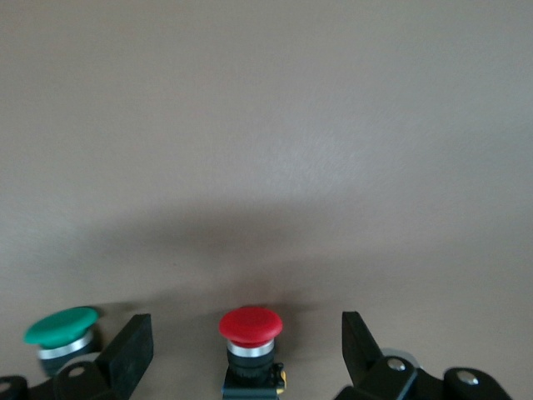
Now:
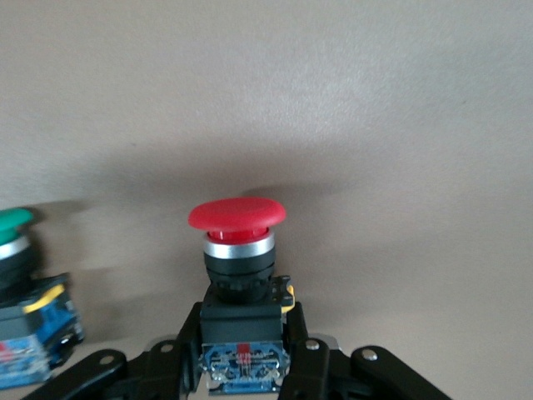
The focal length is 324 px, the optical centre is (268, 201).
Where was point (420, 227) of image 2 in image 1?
[383, 331]
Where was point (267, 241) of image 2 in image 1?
[270, 344]
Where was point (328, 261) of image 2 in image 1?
[314, 354]
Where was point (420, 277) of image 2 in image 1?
hidden
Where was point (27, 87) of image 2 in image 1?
[106, 223]
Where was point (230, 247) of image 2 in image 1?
[245, 350]
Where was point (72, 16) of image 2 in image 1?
[143, 179]
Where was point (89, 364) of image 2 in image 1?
on the gripper
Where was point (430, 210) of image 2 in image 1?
[390, 318]
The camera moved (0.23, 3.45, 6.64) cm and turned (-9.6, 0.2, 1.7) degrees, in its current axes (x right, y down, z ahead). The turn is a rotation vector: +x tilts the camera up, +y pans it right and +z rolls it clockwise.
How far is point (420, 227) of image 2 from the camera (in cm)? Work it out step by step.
Match in image 1: (383, 331)
Lens distortion: small
Without the rotation = (383, 331) rotated by (9.6, -0.2, -1.7) degrees = (379, 268)
Disparity in x = 379 - 420 = -41 px
Pixels from centre = 379 - 268 = 111 px
Depth = (focal length * move right - pixels from centre * move ahead) / disparity = (324 * 0.23 - 111 * 6.64) / (-41) = (74.52 - 737.04) / (-41) = -662.52 / (-41) = 16.2 cm
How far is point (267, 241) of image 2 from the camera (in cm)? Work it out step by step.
Match in image 1: (270, 344)
Lens distortion: small
Without the rotation = (270, 344) rotated by (9.6, -0.2, -1.7) degrees = (272, 283)
Disparity in y = 283 - 241 = 42 px
Pixels from centre = 283 - 201 = 82 px
Depth = (focal length * move down - pixels from centre * move ahead) / disparity = (324 * 3.45 - 82 * 6.64) / 42 = (1117.8 - 544.48) / 42 = 573.32 / 42 = 13.7 cm
